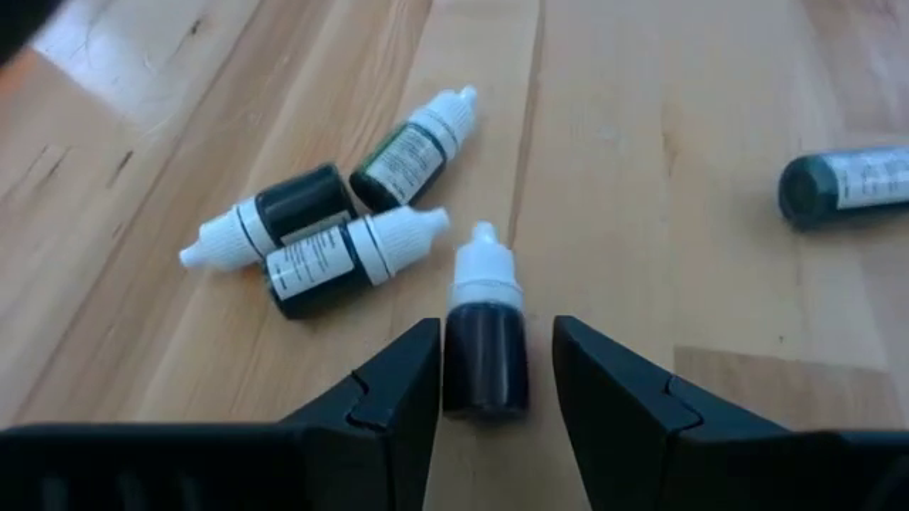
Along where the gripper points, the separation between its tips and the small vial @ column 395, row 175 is three centimetres.
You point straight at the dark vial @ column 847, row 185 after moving eight centimetres to the right and four centimetres up.
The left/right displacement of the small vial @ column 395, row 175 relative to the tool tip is three centimetres to the left.
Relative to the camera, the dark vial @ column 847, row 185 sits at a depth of eleven centimetres.
